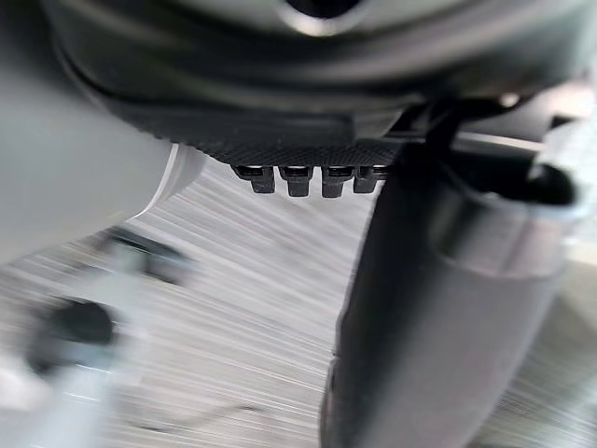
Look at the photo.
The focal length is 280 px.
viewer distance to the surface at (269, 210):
25.7 in
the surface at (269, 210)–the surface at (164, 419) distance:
23.2 in
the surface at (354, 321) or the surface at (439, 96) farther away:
the surface at (354, 321)
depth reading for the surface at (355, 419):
2.7 in
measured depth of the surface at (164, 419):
27.4 in
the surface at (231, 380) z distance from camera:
28.8 in
